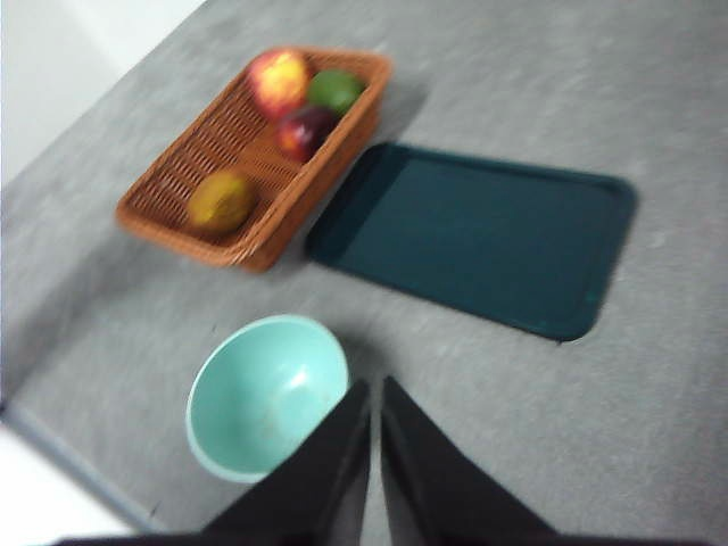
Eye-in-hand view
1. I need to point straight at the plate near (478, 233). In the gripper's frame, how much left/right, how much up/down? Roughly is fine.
Right: 92 mm and down: 60 mm.
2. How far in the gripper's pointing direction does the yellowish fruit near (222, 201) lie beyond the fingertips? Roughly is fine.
Approximately 387 mm.
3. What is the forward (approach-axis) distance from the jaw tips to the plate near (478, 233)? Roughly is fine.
Approximately 328 mm.
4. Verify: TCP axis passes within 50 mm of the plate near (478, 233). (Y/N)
N.
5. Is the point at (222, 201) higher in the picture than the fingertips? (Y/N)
Y.
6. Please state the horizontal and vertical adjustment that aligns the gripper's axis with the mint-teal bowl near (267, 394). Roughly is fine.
Left: 85 mm and down: 170 mm.
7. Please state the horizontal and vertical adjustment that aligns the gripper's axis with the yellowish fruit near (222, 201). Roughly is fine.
Left: 147 mm and down: 45 mm.
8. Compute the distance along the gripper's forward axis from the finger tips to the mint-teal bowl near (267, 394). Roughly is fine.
Approximately 246 mm.
